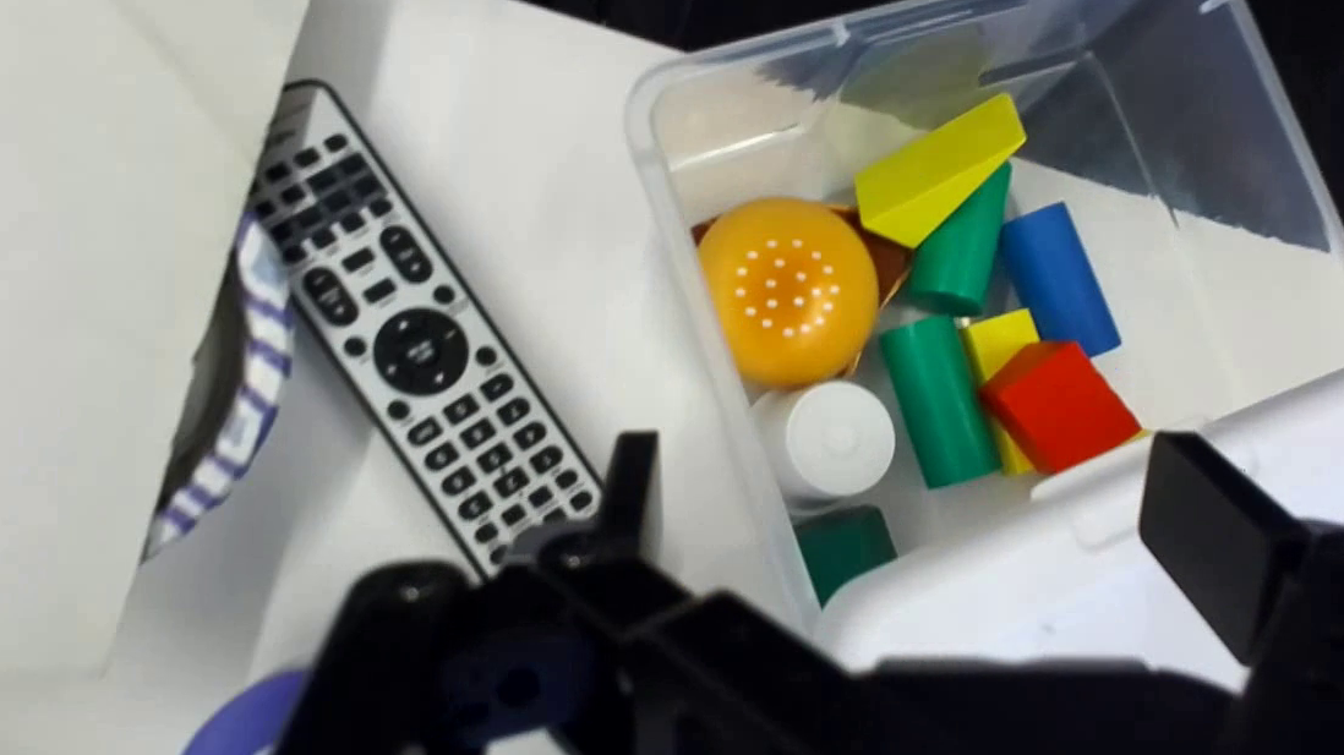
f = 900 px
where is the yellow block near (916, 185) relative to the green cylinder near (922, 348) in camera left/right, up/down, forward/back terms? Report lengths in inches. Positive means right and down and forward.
[0.0, -2.4, 0.2]
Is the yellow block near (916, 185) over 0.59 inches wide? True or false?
True
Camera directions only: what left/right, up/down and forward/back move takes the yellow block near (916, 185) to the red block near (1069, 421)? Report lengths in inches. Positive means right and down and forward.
[2.0, 3.4, -0.7]
